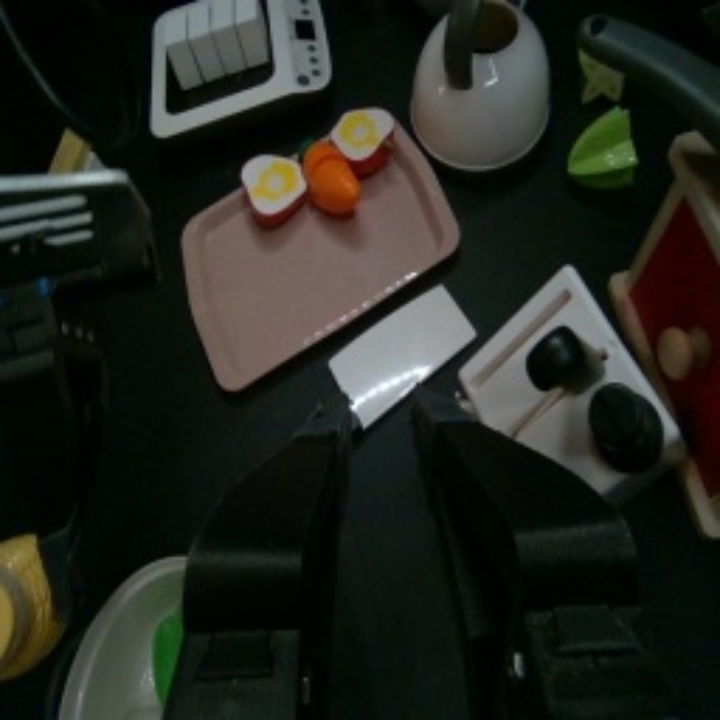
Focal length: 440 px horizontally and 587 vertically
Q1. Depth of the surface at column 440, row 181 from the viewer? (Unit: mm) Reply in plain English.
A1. The estimated depth of the surface at column 440, row 181 from the camera is 401 millimetres.

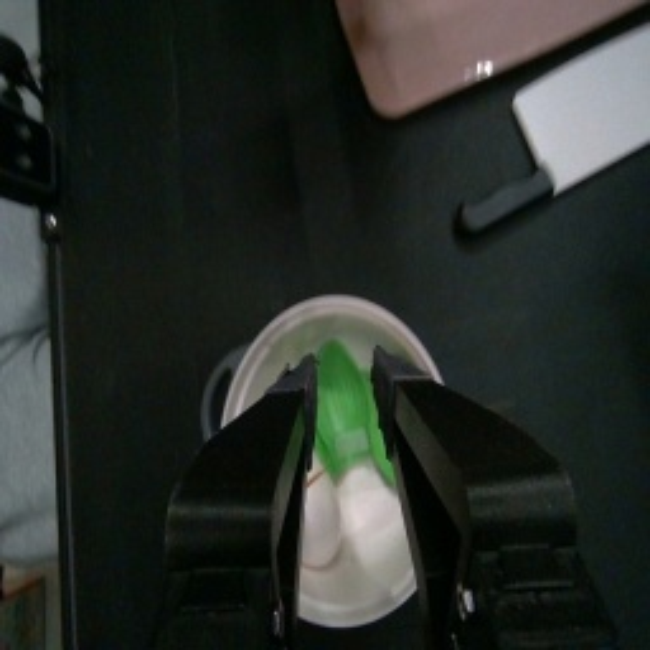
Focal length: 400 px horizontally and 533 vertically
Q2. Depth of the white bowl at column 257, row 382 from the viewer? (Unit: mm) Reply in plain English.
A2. The estimated depth of the white bowl at column 257, row 382 from the camera is 214 millimetres.

